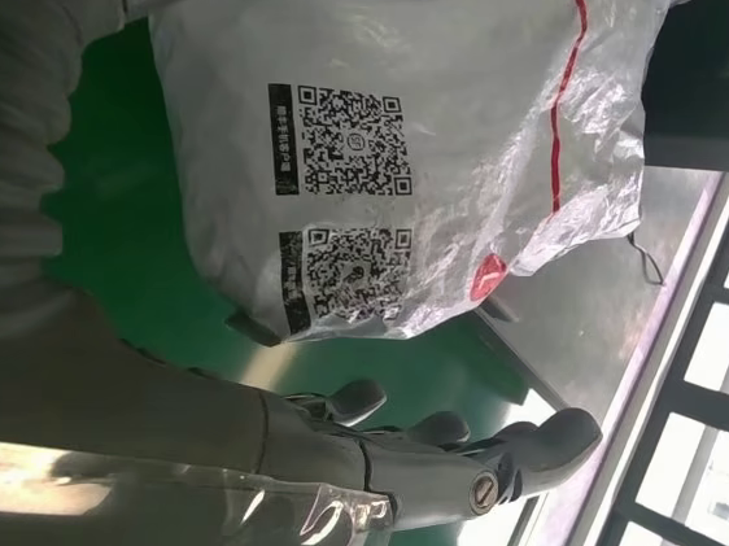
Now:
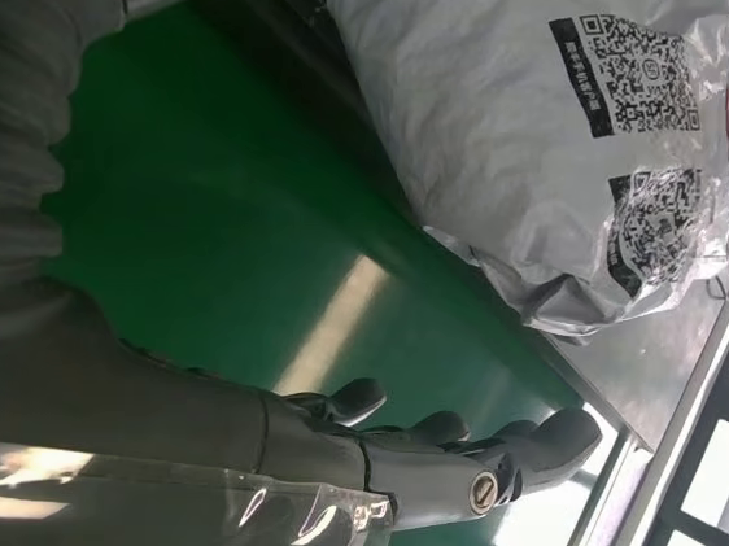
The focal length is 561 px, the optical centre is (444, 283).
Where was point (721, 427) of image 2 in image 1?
[673, 420]
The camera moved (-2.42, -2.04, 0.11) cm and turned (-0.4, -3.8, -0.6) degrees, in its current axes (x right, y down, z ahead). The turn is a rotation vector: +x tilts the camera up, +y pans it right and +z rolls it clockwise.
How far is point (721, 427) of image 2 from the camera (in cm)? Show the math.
Same point in image 1: (673, 420)
Lens distortion: small
Without the rotation = (673, 420) rotated by (0.4, 3.8, 0.6) degrees = (716, 423)
Disparity in x = 716 − 721 = -5 px, too small to triangulate
Depth ≈ 311.5 cm
